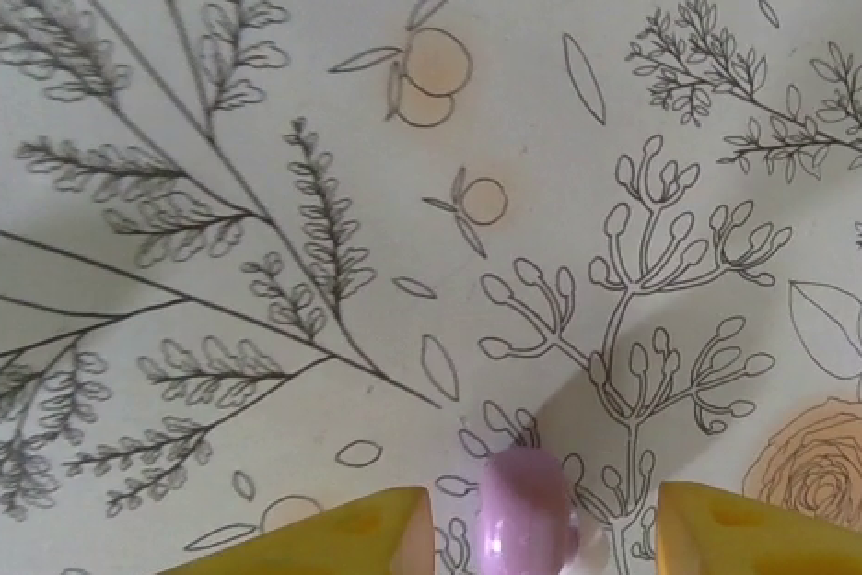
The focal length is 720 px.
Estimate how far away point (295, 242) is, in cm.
9.7
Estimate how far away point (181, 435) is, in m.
0.098
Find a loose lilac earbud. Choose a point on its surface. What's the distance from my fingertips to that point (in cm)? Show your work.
Where the fingertips would meet: pixel (546, 520), depth ~ 9.3 cm
Loose lilac earbud: pixel (522, 520), depth ~ 10.6 cm
Ahead = object depth - fingertip depth = 10.6 - 9.3 = 1.3 cm
Right of the fingertips ~ -0.3 cm
Down from the fingertips ~ 0.5 cm
Distance = sqrt(ahead**2 + right**2 + down**2) = sqrt(1.3**2 + (-0.3)**2 + 0.5**2) = 1.4 cm
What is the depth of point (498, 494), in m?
0.108
